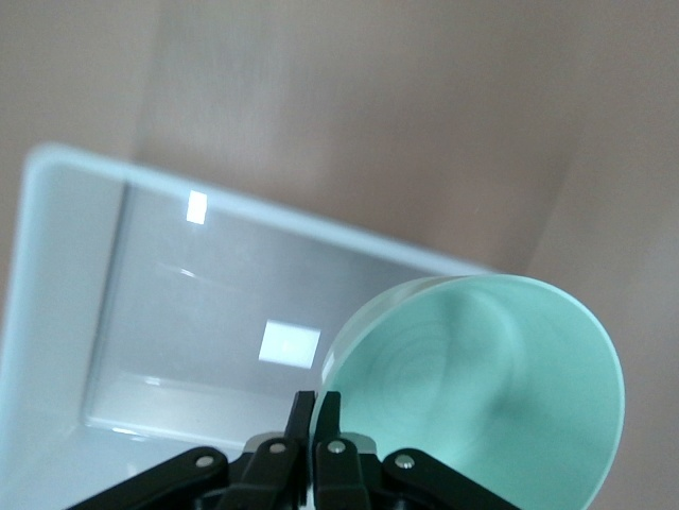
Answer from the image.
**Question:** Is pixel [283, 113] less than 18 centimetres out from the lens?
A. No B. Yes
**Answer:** A.

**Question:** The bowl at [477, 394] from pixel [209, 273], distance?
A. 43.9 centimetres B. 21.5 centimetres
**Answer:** B.

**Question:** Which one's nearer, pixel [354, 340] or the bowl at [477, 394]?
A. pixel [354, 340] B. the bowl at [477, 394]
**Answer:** A.

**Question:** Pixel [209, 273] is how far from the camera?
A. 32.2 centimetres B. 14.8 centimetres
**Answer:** A.

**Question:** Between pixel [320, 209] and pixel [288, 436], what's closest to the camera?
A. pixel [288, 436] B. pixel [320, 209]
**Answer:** A.

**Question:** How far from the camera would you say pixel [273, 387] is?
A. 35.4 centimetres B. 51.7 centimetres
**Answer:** A.

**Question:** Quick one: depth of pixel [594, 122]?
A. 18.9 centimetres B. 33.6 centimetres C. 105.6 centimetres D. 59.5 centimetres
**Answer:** B.

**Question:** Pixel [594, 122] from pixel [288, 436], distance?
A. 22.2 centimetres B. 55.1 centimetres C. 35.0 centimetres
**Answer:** C.

